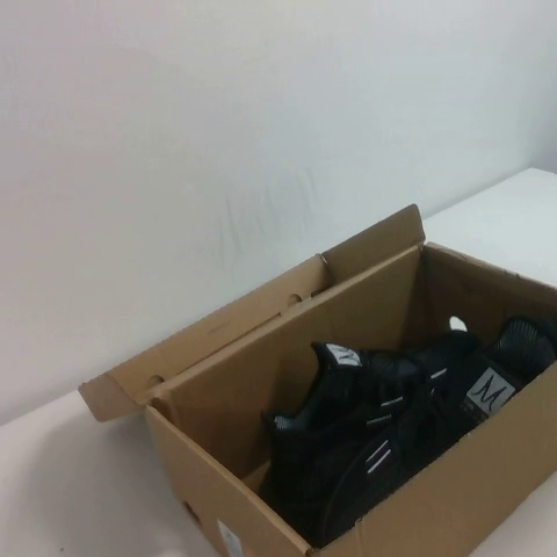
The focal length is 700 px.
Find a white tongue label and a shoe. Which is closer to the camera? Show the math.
White tongue label: at (346, 356), depth ~ 58.8 cm
Shoe: at (447, 409), depth ~ 53.4 cm
Comparison: 53.4 < 58.8
Closer: shoe
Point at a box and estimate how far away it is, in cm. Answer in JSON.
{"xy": [388, 289], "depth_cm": 69.3}
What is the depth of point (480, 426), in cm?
48.0
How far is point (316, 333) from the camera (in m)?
0.65
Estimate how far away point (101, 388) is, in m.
0.70
